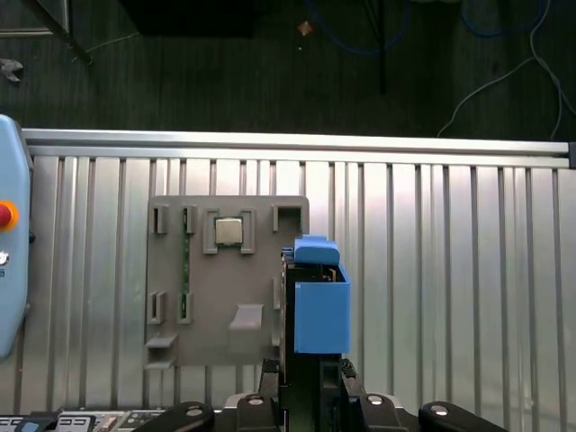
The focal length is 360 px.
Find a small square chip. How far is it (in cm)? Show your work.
Pixel: (230, 232)
Edges: (229, 218), (229, 246)
Span in pixels = 246 - 218 = 28 px
True span ~ 3.5 cm
Distance = focal length * true span / span in pixels = 360 * 3.5 / 28 = 45.0 cm
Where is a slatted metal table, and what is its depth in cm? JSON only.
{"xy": [451, 270], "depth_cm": 48.0}
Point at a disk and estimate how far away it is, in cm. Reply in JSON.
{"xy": [319, 310], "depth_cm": 12.3}
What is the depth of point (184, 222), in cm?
44.0
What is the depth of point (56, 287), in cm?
45.1
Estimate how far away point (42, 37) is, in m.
1.147
